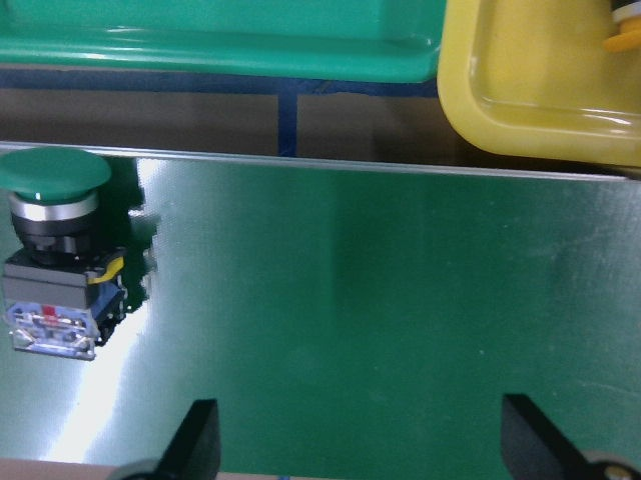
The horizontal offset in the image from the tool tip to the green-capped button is 11cm to the left.
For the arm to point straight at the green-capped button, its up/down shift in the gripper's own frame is 8cm up.
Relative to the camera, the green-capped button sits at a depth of 17cm.
